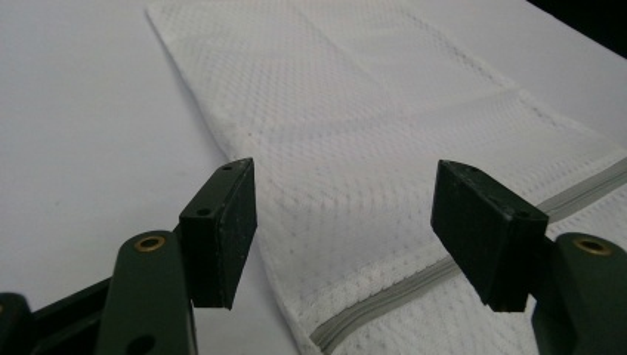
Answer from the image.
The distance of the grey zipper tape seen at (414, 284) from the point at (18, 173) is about 20.3cm.
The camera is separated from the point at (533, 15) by 47.3cm.
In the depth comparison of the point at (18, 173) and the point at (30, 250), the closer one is the point at (30, 250).
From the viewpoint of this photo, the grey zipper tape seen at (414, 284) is 15.7cm away.
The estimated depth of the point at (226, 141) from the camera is 19.4cm.
